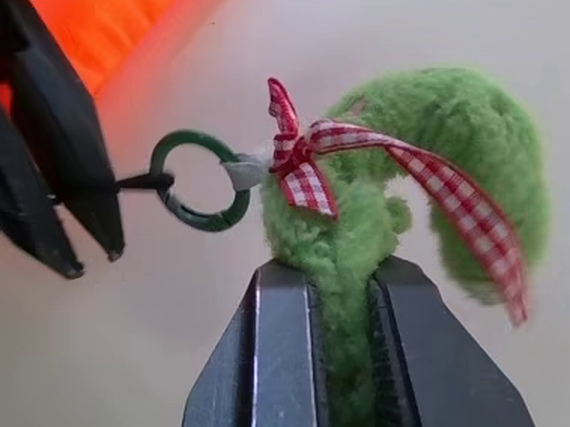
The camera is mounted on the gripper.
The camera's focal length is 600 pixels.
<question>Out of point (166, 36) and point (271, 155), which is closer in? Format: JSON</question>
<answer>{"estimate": "point (271, 155)"}</answer>
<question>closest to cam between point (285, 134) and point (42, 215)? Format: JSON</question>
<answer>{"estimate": "point (285, 134)"}</answer>
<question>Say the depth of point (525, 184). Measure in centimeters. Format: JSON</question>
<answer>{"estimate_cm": 10.1}</answer>
